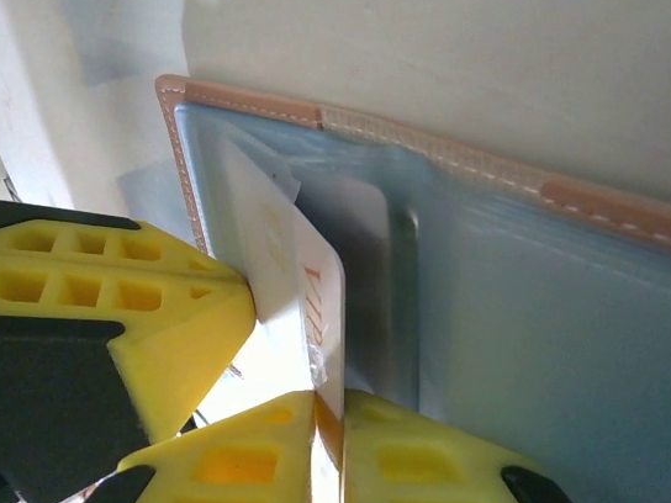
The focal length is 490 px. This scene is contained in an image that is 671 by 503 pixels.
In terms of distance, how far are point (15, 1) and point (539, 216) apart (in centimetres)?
24.7

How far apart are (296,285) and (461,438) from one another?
4.0cm

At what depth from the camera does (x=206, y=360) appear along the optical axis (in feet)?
0.37

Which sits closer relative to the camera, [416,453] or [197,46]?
[416,453]

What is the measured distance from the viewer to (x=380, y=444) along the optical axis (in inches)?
2.77

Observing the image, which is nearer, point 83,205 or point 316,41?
point 316,41

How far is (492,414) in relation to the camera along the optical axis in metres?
0.08

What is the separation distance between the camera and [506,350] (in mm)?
75

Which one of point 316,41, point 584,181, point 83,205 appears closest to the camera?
point 584,181

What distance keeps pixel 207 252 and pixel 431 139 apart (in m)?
0.09

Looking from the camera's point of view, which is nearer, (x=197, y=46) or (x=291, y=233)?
(x=291, y=233)

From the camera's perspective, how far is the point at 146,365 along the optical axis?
9.8cm

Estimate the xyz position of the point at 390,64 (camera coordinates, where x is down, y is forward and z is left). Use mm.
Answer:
(-28, 72, -8)

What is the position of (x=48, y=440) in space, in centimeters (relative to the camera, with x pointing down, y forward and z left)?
(4.0, 10.0, 6.0)

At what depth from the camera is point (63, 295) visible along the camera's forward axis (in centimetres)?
10.2

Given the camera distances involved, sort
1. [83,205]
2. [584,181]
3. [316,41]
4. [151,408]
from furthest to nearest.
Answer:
[83,205] → [151,408] → [316,41] → [584,181]

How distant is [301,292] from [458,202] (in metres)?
0.04

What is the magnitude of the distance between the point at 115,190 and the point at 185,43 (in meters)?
0.12

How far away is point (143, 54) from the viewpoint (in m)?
0.13

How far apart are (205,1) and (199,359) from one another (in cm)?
7.8

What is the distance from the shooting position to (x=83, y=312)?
0.321 feet

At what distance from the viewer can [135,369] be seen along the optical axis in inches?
3.81

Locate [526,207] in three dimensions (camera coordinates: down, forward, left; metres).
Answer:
(-0.006, 0.063, -0.025)
